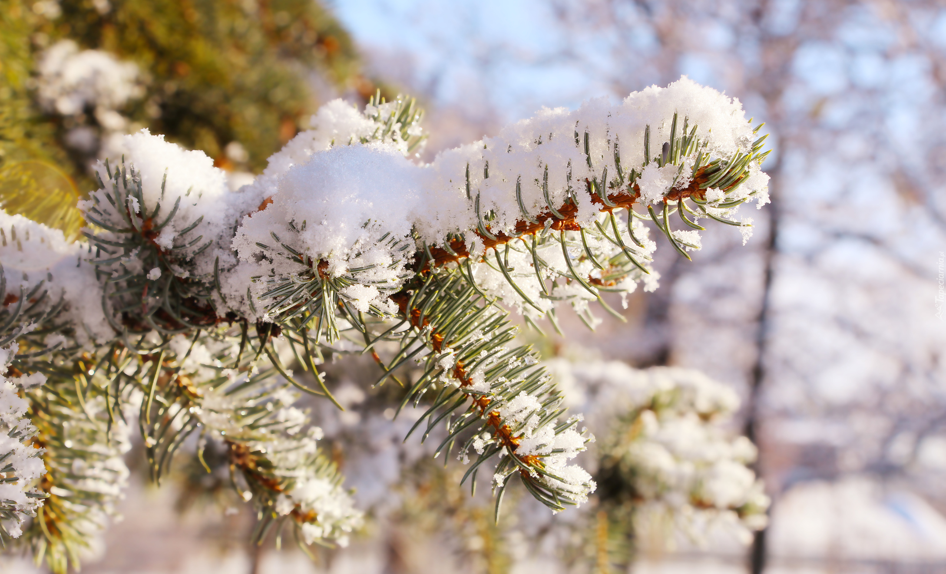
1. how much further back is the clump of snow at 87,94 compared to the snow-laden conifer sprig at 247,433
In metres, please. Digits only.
0.22
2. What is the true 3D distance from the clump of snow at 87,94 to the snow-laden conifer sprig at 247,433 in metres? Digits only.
0.34
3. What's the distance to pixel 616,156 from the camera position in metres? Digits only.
0.15
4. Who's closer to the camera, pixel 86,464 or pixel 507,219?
pixel 507,219
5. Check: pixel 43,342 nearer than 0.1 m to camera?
no
